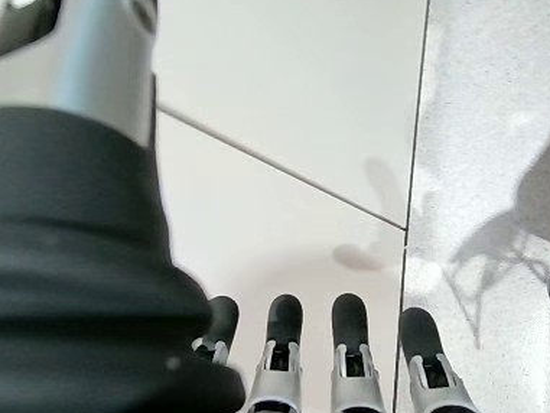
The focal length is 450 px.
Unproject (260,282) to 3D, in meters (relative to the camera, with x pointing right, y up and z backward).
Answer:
(-0.009, -0.047, -0.279)

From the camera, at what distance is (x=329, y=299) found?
36.3 cm

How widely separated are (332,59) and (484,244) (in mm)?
350

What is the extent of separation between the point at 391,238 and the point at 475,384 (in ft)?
0.738

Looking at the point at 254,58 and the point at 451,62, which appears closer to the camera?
the point at 254,58

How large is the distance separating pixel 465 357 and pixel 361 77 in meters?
0.375

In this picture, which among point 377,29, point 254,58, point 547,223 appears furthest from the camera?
point 547,223

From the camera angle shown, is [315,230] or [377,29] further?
[377,29]

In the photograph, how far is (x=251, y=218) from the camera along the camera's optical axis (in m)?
0.268

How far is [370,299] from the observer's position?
0.440 metres

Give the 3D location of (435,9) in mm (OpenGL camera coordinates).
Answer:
(229, 280, -652)

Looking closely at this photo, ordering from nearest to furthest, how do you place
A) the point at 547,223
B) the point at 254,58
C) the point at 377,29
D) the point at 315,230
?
the point at 254,58
the point at 315,230
the point at 377,29
the point at 547,223

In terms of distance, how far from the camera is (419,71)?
0.552 meters

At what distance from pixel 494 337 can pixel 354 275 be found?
0.262 meters

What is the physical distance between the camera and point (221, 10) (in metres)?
0.240

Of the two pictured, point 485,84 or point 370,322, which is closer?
point 370,322

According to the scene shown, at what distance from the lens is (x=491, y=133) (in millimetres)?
591

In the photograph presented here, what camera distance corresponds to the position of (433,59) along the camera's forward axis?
0.639 meters

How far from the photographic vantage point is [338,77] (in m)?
0.365

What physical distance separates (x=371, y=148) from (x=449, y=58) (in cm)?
29.0

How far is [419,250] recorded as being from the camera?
0.600m

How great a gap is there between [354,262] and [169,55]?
0.842 ft

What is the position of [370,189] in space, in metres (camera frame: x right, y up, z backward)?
(0.093, 0.016, -0.436)
